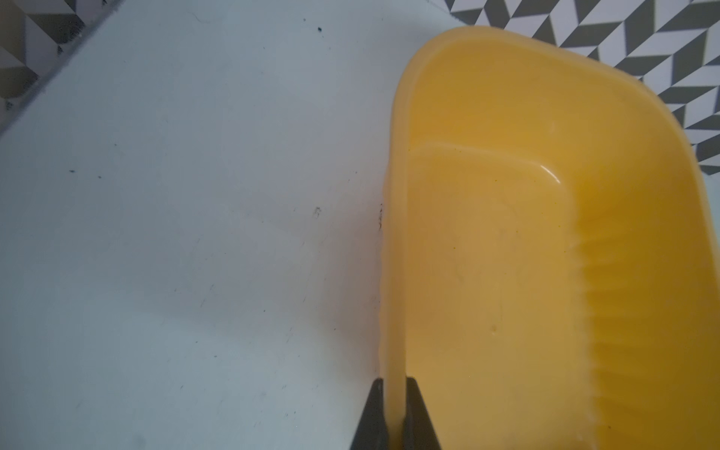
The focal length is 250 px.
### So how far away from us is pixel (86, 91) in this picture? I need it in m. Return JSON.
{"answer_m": 0.153}

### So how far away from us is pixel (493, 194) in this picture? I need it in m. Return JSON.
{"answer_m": 0.176}

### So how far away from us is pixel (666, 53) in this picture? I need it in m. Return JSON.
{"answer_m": 0.202}

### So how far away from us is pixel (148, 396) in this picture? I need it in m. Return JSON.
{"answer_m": 0.129}

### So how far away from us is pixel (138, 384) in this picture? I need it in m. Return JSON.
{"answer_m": 0.130}

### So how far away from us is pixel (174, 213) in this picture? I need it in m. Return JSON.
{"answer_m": 0.150}

